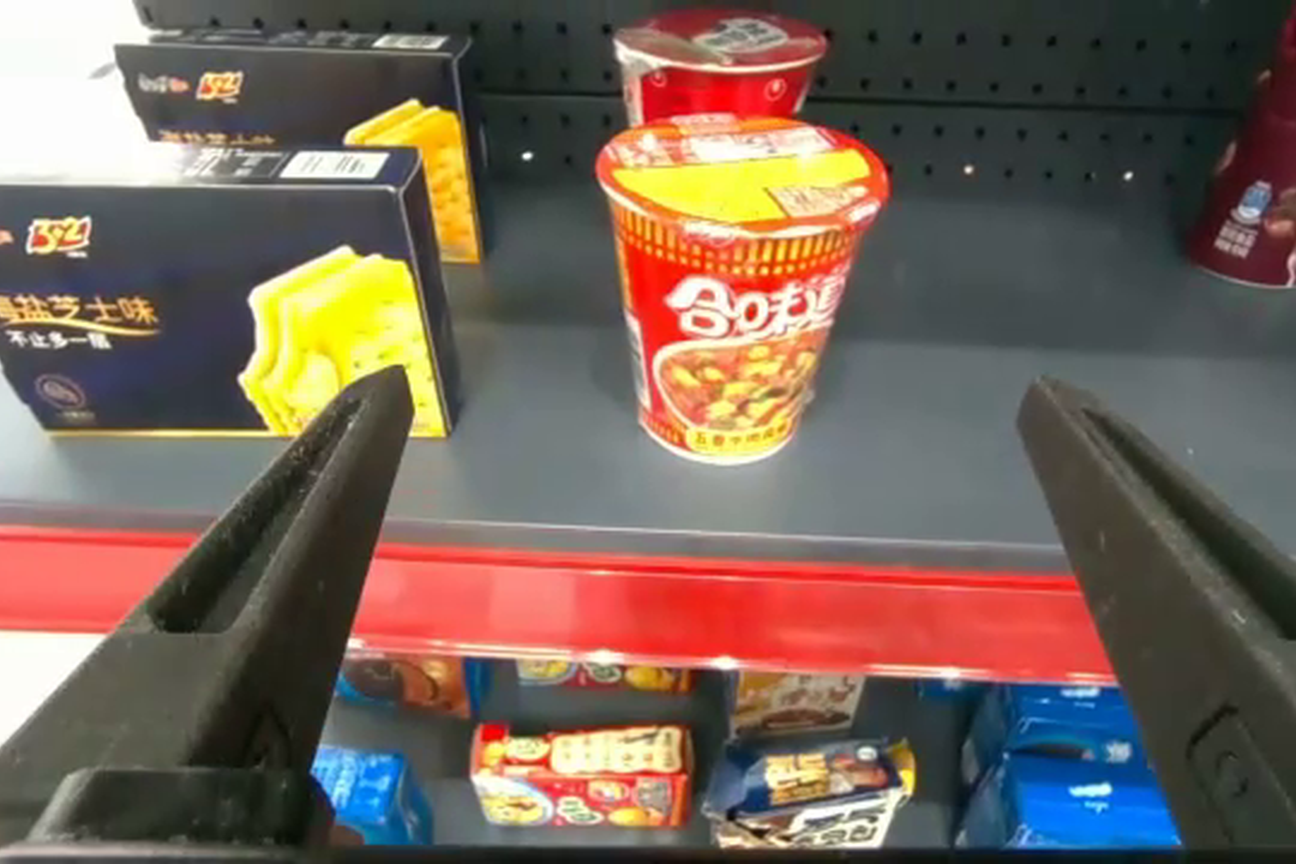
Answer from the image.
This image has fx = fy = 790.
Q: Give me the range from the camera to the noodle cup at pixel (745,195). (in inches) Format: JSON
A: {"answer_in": 9.0}
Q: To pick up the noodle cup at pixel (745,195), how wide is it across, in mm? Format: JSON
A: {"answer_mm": 73}
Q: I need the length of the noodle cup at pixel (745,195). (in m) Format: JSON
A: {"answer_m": 0.117}
